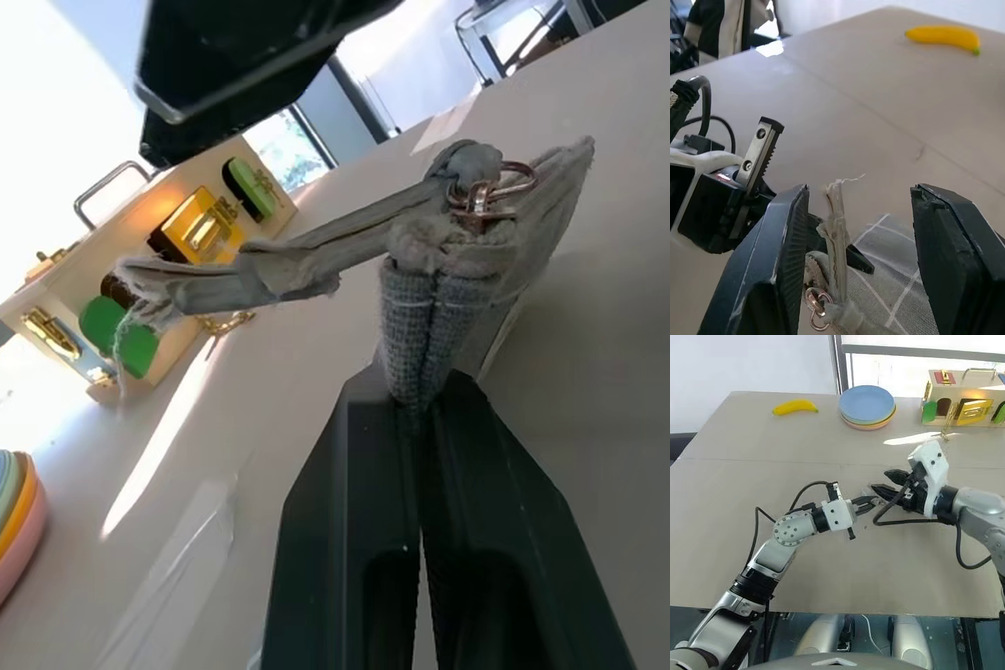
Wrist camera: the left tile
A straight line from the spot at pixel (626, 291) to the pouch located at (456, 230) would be 7.0 inches long.
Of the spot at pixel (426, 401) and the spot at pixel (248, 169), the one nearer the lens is the spot at pixel (426, 401).
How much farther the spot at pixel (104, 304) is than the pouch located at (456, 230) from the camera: 15.3 inches.
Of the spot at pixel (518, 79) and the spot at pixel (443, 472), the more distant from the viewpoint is the spot at pixel (518, 79).
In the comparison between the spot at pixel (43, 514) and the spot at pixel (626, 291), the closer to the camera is the spot at pixel (626, 291).
